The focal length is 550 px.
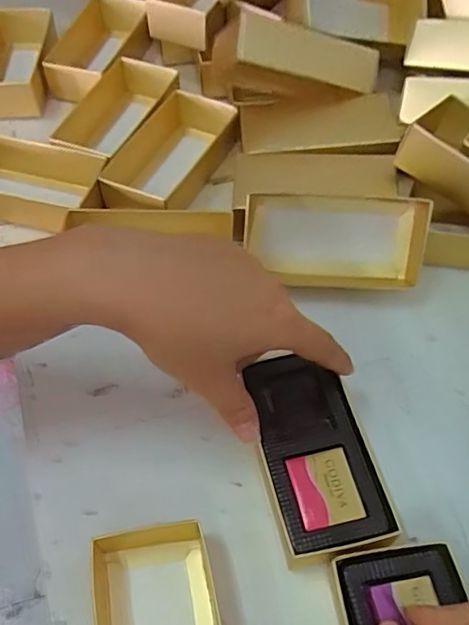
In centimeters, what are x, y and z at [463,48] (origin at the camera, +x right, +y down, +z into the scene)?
(16.6, -18.7, 43.9)

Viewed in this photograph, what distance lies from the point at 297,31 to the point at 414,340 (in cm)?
23.4

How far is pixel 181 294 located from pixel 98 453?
0.14 m

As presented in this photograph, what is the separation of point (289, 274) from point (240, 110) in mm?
145

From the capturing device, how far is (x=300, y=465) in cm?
27.8

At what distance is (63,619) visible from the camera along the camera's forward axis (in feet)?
0.84

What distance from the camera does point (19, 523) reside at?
3.182ft

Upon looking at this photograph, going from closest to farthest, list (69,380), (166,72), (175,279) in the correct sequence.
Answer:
1. (175,279)
2. (69,380)
3. (166,72)

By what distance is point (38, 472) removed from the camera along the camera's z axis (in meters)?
0.30

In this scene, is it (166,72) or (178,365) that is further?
(166,72)

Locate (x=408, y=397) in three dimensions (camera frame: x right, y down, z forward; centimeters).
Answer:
(10.8, 5.4, 33.9)

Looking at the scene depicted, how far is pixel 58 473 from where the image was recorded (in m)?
0.30

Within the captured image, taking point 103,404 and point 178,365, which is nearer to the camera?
point 178,365

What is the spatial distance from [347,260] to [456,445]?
144 mm

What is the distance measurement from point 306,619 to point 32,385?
214mm

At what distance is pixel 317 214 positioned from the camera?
390 mm

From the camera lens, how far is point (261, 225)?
0.39 m

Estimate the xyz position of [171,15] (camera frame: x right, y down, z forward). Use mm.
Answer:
(-52, -234, 480)

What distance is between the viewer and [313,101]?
453 millimetres

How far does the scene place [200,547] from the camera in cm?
27.7

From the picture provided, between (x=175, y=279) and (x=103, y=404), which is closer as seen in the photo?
(x=175, y=279)

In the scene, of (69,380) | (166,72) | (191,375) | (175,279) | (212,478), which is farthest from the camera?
(166,72)

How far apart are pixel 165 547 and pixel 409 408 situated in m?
0.17
